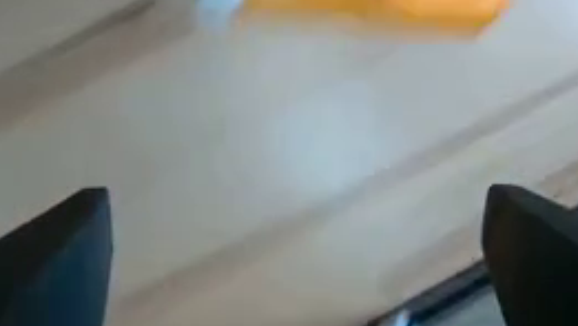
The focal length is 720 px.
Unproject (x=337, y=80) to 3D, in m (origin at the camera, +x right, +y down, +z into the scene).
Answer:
(0.010, -0.018, 0.156)

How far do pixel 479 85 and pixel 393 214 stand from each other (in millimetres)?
42

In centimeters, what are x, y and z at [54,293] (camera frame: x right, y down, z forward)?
(-2.6, 1.5, 8.0)

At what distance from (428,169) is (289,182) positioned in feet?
0.13

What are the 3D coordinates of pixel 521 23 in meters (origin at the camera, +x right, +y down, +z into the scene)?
(0.053, -0.032, 0.167)

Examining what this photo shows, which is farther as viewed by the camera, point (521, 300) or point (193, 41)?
point (193, 41)

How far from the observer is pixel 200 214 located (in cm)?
16.6

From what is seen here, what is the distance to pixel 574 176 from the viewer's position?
0.22 metres

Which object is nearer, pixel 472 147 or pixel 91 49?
pixel 91 49

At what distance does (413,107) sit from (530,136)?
1.75 inches

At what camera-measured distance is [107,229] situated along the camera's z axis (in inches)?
3.99

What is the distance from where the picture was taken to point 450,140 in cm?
18.5

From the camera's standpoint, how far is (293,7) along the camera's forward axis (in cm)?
12.0

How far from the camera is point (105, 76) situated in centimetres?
13.1

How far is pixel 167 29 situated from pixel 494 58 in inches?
3.23

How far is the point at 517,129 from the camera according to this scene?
0.19 m

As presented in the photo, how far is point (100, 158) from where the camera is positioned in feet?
0.47

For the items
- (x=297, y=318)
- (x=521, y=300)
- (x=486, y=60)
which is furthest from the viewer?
(x=297, y=318)

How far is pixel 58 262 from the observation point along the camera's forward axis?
0.08 m

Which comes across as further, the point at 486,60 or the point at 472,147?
the point at 472,147

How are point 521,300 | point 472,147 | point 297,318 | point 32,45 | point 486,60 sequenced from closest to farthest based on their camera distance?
1. point 521,300
2. point 32,45
3. point 486,60
4. point 472,147
5. point 297,318

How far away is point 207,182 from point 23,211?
0.04 m

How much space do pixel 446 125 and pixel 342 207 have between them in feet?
0.11
